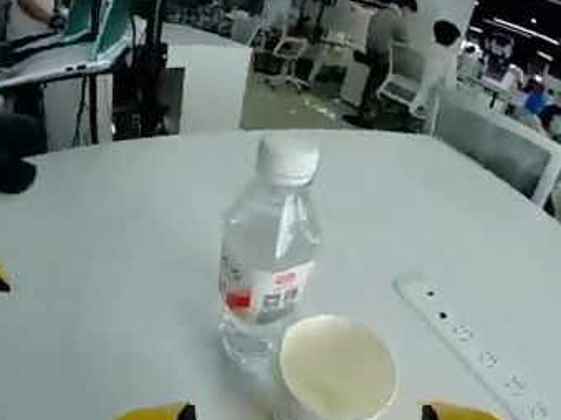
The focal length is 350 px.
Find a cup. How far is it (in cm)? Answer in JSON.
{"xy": [335, 382], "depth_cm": 19.6}
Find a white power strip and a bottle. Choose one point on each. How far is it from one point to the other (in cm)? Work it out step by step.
White power strip: at (515, 391), depth ≈ 29.9 cm
Bottle: at (268, 247), depth ≈ 20.7 cm
Difference across the image ≈ 28.7 cm
Depth difference = 29.9 − 20.7 = 9.2 cm
Distance = √(difference across the image² + depth difference²) = √(28.7² + 9.2²) = 30.1 cm
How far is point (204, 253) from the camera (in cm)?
38.1
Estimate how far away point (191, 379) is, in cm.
26.0
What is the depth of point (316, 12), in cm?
429.8
